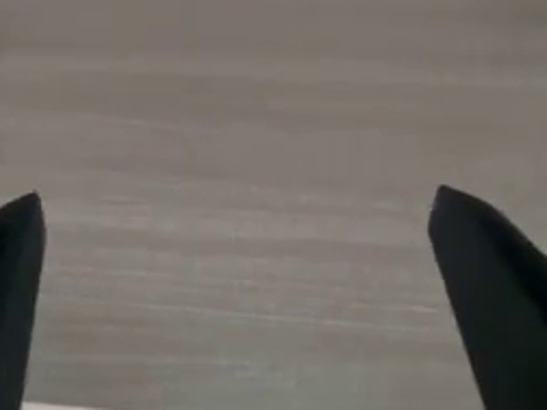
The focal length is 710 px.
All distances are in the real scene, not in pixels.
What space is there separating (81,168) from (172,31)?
0.465 feet

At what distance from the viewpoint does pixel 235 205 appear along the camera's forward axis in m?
0.452

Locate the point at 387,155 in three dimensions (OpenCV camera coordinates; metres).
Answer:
(0.073, -0.033, 0.485)

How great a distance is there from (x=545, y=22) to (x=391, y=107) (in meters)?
0.147

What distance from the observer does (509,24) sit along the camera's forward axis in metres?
0.561

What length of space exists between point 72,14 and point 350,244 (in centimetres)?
28.4

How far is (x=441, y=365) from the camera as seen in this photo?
1.326 ft

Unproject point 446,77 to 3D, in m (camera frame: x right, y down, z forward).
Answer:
(0.119, -0.090, 0.528)

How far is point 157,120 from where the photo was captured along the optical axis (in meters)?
0.487

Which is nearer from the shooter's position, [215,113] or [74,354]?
[74,354]

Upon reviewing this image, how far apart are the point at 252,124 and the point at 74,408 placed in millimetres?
225

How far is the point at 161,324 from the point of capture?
400 millimetres

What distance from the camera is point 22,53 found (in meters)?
0.516

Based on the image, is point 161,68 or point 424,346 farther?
point 161,68

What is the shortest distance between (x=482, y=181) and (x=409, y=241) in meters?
0.070

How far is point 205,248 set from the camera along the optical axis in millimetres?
432

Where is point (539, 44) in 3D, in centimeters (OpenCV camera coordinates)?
(19.0, -11.5, 55.1)

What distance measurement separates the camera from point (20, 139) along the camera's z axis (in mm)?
469

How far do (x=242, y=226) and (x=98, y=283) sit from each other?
0.095 metres

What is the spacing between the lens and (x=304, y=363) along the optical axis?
1.300 feet
